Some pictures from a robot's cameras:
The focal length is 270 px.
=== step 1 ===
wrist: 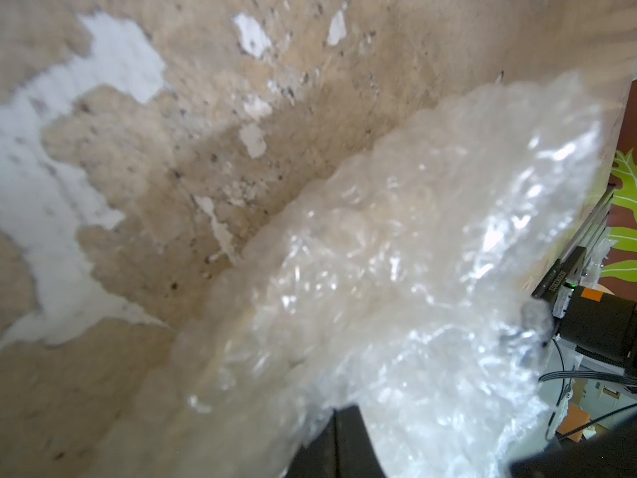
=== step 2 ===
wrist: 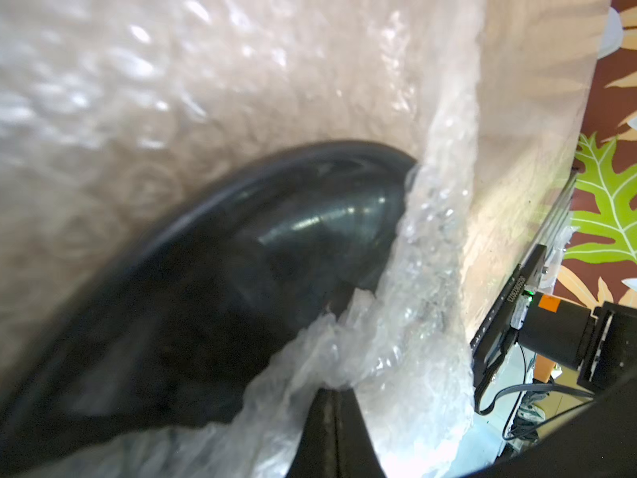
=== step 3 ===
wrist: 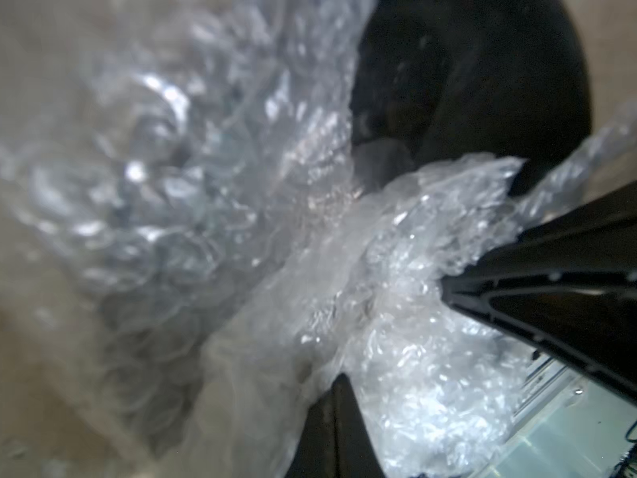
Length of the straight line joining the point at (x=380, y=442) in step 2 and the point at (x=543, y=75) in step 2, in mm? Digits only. 255
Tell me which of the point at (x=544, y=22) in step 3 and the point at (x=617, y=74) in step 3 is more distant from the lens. point at (x=617, y=74) in step 3
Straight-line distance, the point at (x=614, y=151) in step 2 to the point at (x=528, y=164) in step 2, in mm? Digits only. 324
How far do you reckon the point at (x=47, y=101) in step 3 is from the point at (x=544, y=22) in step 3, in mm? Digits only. 138
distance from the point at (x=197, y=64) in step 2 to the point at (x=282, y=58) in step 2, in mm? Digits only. 19
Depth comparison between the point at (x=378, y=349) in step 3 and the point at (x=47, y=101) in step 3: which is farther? point at (x=378, y=349) in step 3
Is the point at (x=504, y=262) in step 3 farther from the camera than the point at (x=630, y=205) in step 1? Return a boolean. false
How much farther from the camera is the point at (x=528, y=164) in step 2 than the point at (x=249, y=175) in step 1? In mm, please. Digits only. 154
